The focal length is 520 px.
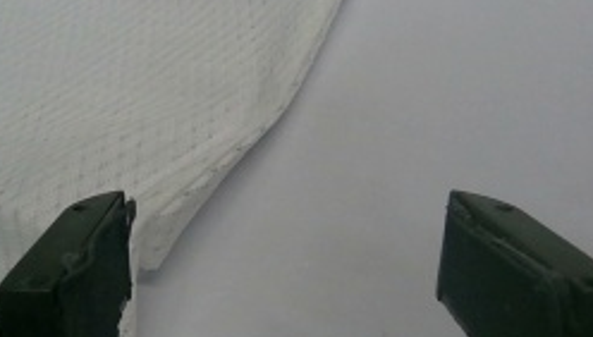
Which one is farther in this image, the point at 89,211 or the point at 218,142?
the point at 218,142

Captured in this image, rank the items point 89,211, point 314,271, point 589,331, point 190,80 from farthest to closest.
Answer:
point 190,80 → point 314,271 → point 89,211 → point 589,331

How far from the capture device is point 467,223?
0.093 meters

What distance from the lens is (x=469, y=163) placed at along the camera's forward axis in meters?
0.197

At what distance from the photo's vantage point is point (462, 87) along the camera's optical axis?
0.708ft

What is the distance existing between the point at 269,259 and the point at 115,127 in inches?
3.30

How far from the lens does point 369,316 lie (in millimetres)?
165

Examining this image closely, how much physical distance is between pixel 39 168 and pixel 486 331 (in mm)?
169

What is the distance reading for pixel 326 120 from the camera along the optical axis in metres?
0.206

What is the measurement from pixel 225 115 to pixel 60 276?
14.2 centimetres

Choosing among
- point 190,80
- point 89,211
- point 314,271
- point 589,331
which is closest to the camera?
point 589,331

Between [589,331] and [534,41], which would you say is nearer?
[589,331]

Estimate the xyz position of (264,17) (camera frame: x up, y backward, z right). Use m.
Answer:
(0.067, -0.236, -0.015)

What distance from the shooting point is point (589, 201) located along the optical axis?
0.618 feet

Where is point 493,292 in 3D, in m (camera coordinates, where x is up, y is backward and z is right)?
(-0.020, -0.085, 0.031)

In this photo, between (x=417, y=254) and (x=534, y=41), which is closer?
(x=417, y=254)

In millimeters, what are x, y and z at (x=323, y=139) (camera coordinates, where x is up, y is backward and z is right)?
(11, -201, 10)

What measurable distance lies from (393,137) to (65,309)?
0.154 m

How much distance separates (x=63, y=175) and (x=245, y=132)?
0.235ft

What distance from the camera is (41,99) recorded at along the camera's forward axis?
0.212 meters

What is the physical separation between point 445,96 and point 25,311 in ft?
0.596

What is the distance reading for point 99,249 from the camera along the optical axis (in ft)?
0.266

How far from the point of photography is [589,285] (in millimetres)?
72
